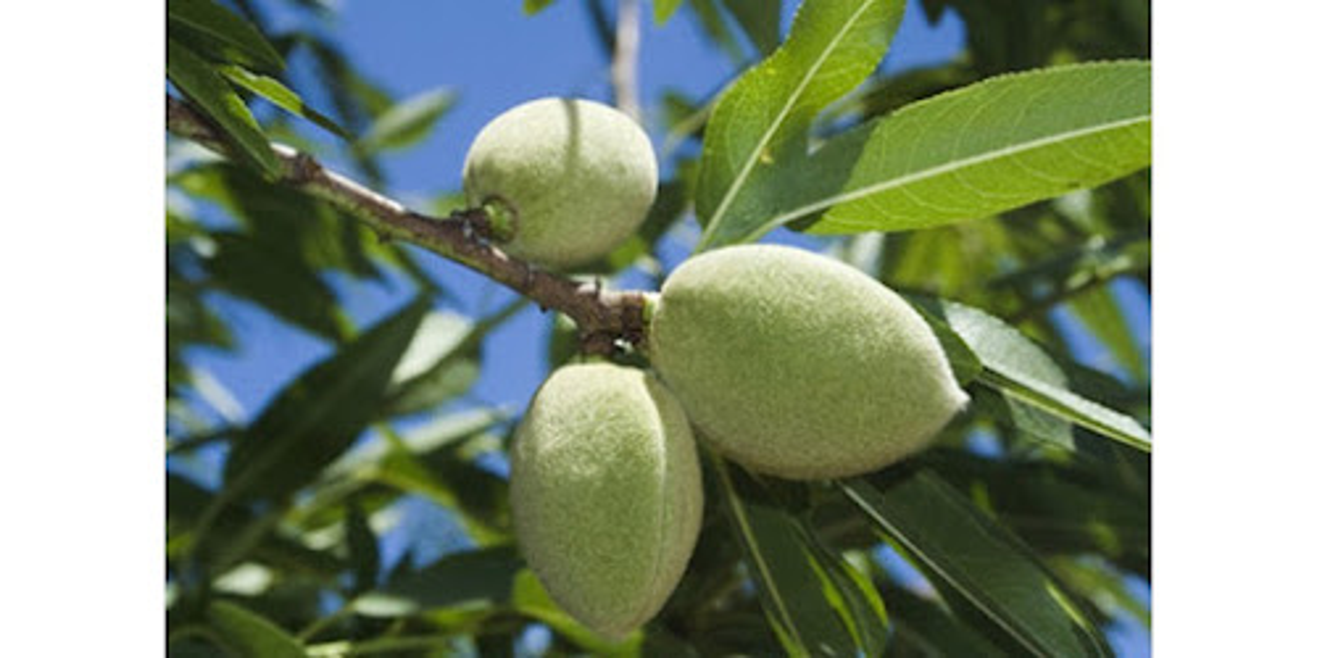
1. For this photo, is the fuzzy green fruit at x=799, y=361 or the spot at x=902, y=530 closer to the camera?
The fuzzy green fruit at x=799, y=361 is nearer the lens.
2. Along the viewing direction, how far away is the brown branch at x=441, y=238, in cm?
Looks like 30.7 cm.
3. How far does the camera sit from the green leaf at x=978, y=151, in cm?
The depth is 31.7 cm.
4. depth of the spot at x=612, y=435
(in cm)
Estimated at 28.7 cm.
5. Need depth of the spot at x=593, y=322 from the camera. (in cm)
Close to 31.2 cm.
6. From this vantage point, how far off is the spot at x=823, y=322, in cm?
Its depth is about 28.5 cm.
